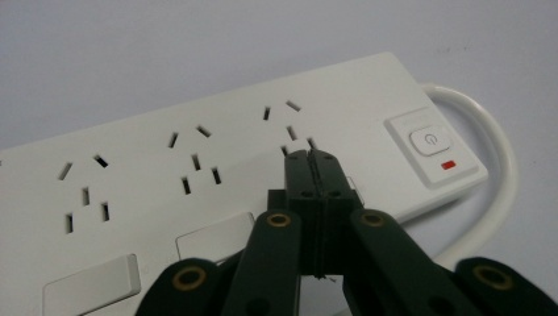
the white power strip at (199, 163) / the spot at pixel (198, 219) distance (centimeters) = 2.4
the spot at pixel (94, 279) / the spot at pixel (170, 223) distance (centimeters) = 3.0
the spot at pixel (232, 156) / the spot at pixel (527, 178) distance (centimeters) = 15.9
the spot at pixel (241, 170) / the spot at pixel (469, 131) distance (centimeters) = 13.8
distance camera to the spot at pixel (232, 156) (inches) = 4.9
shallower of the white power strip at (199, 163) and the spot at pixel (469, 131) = white power strip at (199, 163)
